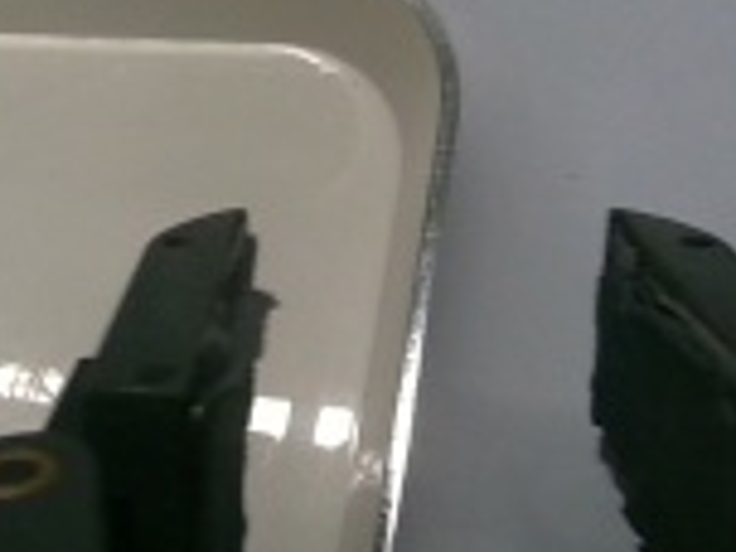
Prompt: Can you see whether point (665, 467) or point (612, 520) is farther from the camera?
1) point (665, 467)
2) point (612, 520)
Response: 2)

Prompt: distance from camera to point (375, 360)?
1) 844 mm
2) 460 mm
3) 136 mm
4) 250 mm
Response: 3)

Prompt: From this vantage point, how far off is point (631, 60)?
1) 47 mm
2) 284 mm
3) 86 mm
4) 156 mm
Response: 4)

